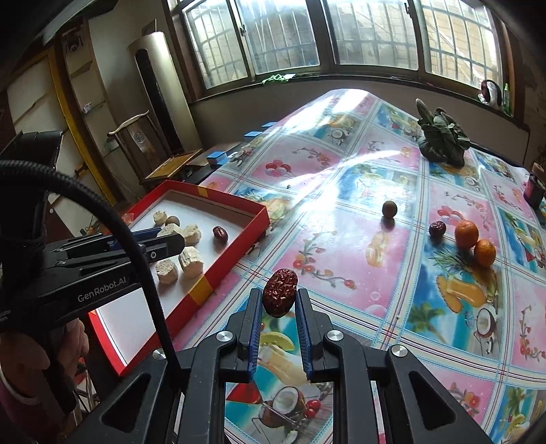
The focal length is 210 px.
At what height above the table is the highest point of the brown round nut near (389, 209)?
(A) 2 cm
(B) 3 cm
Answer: A
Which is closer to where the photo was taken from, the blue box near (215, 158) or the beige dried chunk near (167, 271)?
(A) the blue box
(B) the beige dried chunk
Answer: B
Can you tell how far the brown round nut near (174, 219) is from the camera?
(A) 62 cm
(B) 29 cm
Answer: B
